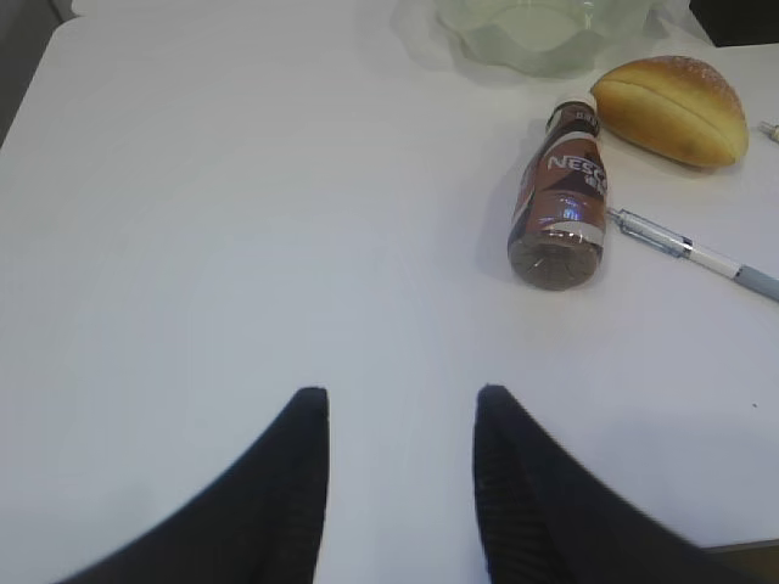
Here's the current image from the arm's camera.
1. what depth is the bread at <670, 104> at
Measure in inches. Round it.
17
